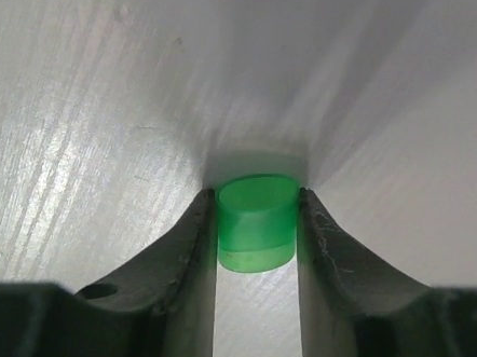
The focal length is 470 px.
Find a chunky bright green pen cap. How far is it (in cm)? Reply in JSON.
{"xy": [256, 198], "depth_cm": 13.8}
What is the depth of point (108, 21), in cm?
10.6
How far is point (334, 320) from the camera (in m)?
0.06
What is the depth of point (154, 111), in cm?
12.5
